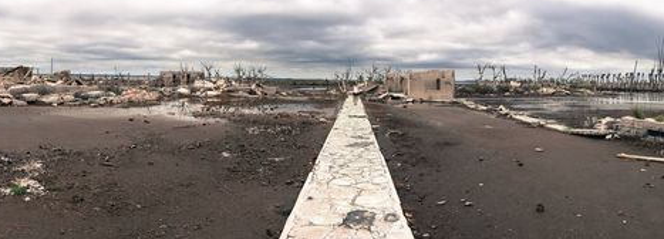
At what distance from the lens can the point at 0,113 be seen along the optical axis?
1713 centimetres

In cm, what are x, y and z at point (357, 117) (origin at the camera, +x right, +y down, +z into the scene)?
(81, -7, 1751)

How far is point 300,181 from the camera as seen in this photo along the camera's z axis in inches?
326

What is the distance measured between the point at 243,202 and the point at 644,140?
882cm

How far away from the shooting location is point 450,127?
1584 cm

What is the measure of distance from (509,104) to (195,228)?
28063 millimetres

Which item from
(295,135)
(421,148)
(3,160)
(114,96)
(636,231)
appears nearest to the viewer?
(636,231)

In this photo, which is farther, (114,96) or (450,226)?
(114,96)

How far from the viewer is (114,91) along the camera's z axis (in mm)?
29988

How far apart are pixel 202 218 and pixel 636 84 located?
216 feet

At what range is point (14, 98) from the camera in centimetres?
2164

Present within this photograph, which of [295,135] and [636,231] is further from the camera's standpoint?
[295,135]

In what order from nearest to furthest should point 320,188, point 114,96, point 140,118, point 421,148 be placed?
point 320,188 < point 421,148 < point 140,118 < point 114,96

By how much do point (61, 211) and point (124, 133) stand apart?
6620 mm

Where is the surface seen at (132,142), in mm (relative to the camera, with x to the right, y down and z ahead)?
(-3880, 452, 11257)

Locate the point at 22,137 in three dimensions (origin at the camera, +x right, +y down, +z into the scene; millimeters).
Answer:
(-6141, 344, 11568)

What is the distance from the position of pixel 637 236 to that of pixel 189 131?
10447 millimetres

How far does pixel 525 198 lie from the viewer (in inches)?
277

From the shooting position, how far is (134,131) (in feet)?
43.0

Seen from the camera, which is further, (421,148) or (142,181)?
(421,148)

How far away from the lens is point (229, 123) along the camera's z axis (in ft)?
53.9

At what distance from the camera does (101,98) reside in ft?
79.4

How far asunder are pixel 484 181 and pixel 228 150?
5.13m
